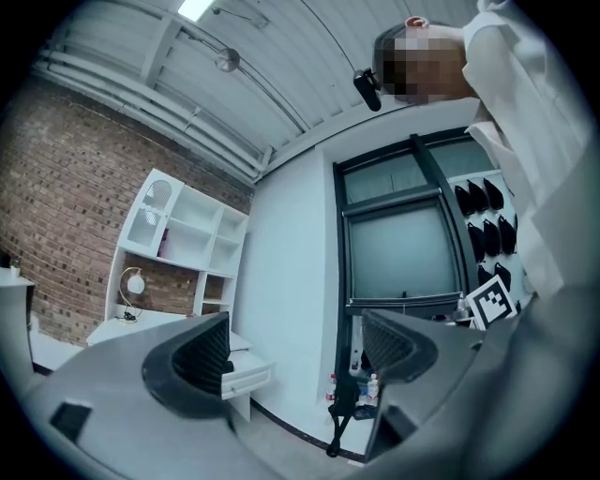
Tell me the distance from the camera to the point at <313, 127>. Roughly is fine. ~142 centimetres
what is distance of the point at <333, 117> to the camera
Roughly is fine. ~126 centimetres
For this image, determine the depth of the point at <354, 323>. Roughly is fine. ~116 centimetres
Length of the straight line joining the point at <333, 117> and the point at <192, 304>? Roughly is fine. ~249 centimetres
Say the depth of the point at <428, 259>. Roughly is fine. ~80 centimetres
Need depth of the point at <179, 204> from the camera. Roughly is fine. ~114 centimetres
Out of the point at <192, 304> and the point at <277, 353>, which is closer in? the point at <277, 353>
